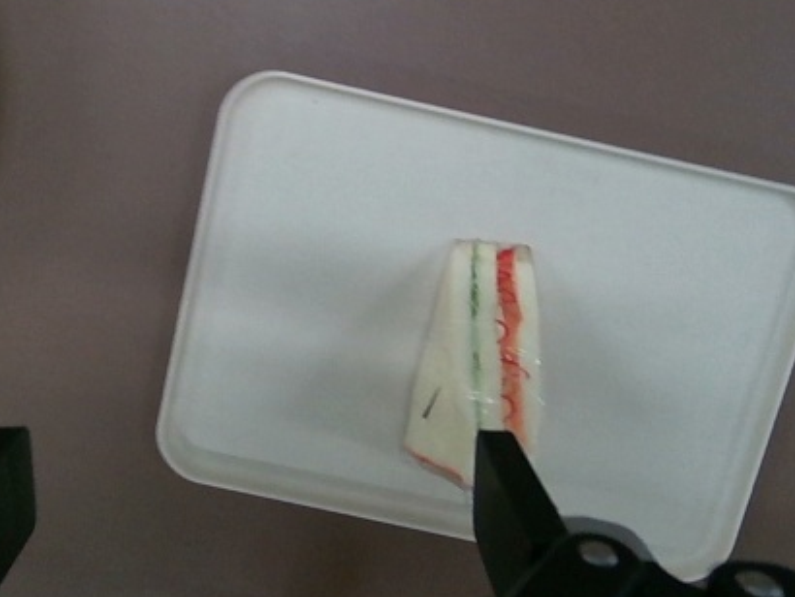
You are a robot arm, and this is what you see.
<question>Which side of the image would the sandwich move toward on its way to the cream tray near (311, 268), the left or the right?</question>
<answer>left</answer>
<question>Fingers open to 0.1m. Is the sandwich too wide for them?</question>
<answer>no</answer>
